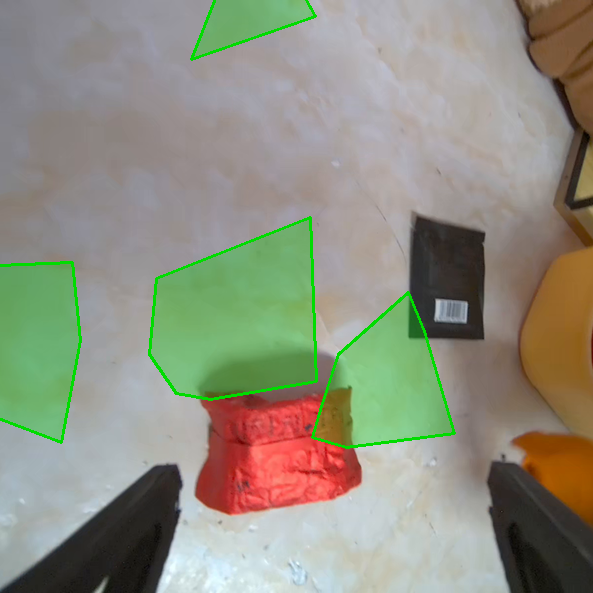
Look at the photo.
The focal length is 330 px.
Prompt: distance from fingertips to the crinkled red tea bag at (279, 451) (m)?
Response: Around 0.088 m, I'd say.

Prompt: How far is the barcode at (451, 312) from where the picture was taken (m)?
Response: About 0.272 m.

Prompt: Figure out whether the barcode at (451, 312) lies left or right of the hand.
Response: Right.

